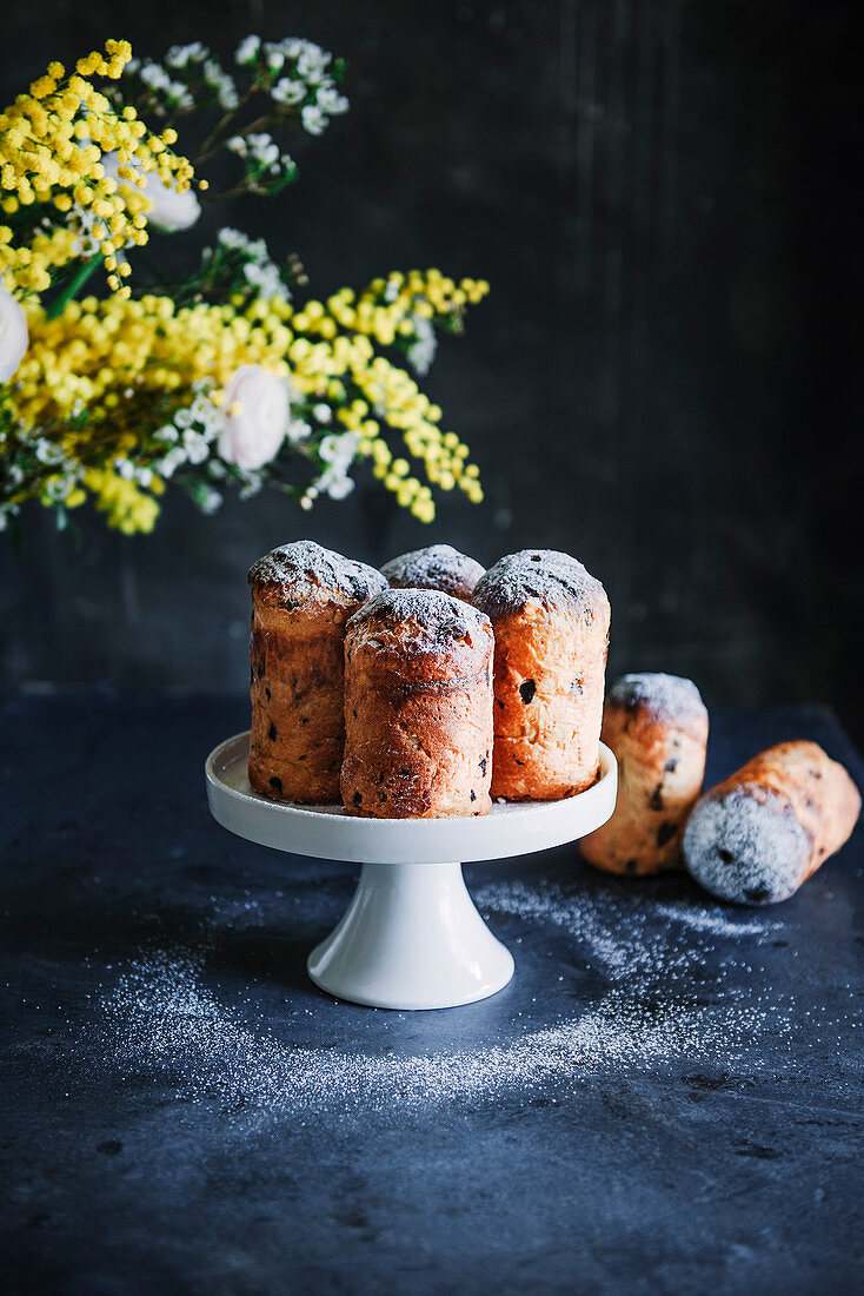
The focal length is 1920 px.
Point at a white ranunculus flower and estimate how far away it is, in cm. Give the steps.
Pixel: (253, 417)
Endpoints: (245, 468), (259, 364)
Span in pixels = sqrt((259 - 245)^2 + (468 - 364)^2) = 105 px
Actual span: about 5.8 cm
Depth = focal length * actual span / span in pixels = 1920 * 5.8 / 105 = 106.1 cm
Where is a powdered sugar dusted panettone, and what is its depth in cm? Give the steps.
Pixel: (544, 674)
Endpoints: (542, 549), (546, 799)
Span in pixels = sqrt((546 - 542)^2 + (799 - 549)^2) = 250 px
Actual span: about 12.6 cm
Depth = focal length * actual span / span in pixels = 1920 * 12.6 / 250 = 96.8 cm
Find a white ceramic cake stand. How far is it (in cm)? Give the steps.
Pixel: (404, 881)
Endpoints: (214, 815), (591, 831)
Span in pixels = sqrt((591 - 214)^2 + (831 - 815)^2) = 377 px
Actual span: about 19.3 cm
Depth = focal length * actual span / span in pixels = 1920 * 19.3 / 377 = 98.3 cm
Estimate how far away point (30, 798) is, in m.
1.238
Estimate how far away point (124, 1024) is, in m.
0.953
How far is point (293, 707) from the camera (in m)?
0.969
